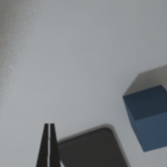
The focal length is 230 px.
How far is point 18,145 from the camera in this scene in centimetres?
27.5

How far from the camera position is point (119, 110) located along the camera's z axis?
26.7 cm

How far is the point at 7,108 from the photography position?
247 millimetres

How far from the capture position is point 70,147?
0.274 m

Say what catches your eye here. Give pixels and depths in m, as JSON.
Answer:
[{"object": "block", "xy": [155, 118], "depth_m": 0.224}]

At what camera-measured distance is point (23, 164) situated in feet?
0.955

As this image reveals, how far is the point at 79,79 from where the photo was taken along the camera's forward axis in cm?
24.2
